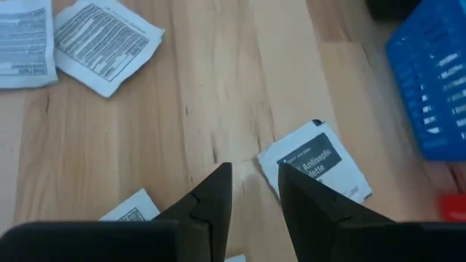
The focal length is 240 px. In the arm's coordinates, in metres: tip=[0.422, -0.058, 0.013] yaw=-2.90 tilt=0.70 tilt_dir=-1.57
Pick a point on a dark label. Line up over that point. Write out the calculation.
Dark label: at (314, 157)
Going straight down, the gripper lands at: (244, 178)
Error right in the image ~ 0.043 m
Error up in the image ~ 0.013 m
Image right, in the arm's axes = (cos(yaw), sin(yaw)) = (cos(-2.90), sin(-2.90)) = (-0.971, -0.239)
Image up, in the arm's axes = (-sin(yaw), cos(yaw)) = (0.239, -0.971)
Move = error right * image right + error up * image up = 0.043 * (-0.971, -0.239) + 0.013 * (0.239, -0.971) = (-0.039, -0.023) m
Goal = tip + move = (0.422, -0.058) + (-0.039, -0.023) = (0.383, -0.081) m
Length of the move = sqrt((-0.039)**2 + (-0.023)**2) = 0.045 m
Lined up before the move (within 0.02 m)? 0.045 >= 0.02, so no
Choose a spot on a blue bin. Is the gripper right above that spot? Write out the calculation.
Blue bin: at (426, 46)
Going straight down, the gripper lands at: (244, 178)
Error right in the image ~ 0.104 m
Error up in the image ~ 0.075 m
Image right, in the arm's axes = (cos(yaw), sin(yaw)) = (cos(-2.90), sin(-2.90)) = (-0.971, -0.239)
Image up, in the arm's axes = (-sin(yaw), cos(yaw)) = (0.239, -0.971)
Move = error right * image right + error up * image up = 0.104 * (-0.971, -0.239) + 0.075 * (0.239, -0.971) = (-0.083, -0.098) m
Goal = tip + move = (0.422, -0.058) + (-0.083, -0.098) = (0.339, -0.156) m
Length of the move = sqrt((-0.083)**2 + (-0.098)**2) = 0.128 m
Lined up (within 0.02 m)? 0.128 >= 0.02, so no
